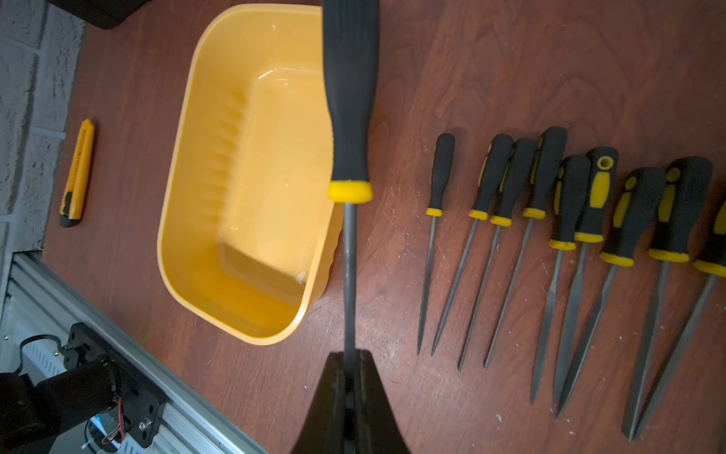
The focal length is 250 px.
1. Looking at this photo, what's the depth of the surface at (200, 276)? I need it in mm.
261 mm.
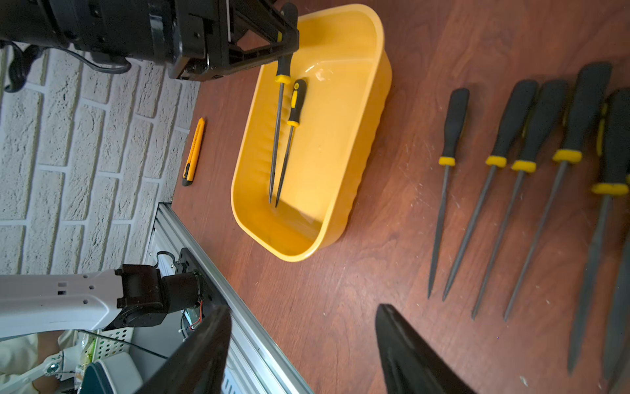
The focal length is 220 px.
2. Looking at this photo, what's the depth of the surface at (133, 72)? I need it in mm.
508 mm.
